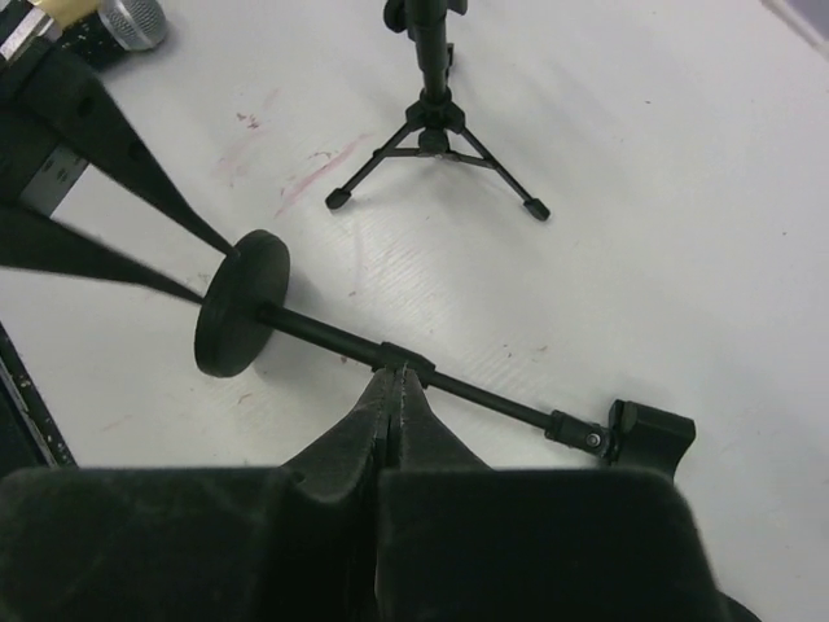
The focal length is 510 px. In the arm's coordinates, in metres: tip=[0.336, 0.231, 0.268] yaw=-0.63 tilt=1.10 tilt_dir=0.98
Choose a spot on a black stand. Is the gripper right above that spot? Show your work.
Black stand: at (433, 117)
Spot straight below the gripper: (435, 411)
Offset right in the image ≈ 0.005 m
Offset up in the image ≈ 0.200 m
Image right, in the arm's axes = (cos(yaw), sin(yaw)) = (cos(-0.63), sin(-0.63)) = (0.808, -0.589)
Image up, in the arm's axes = (-sin(yaw), cos(yaw)) = (0.589, 0.808)
Move = offset right × image right + offset up × image up = 0.005 × (0.808, -0.589) + 0.200 × (0.589, 0.808) = (0.122, 0.159) m
Target = tip + move = (0.336, 0.231) + (0.122, 0.159) = (0.458, 0.390) m
Length of the move = √(0.122² + 0.159²) = 0.200 m
Lined up (within 0.02 m)? 0.200 ≥ 0.02, so no
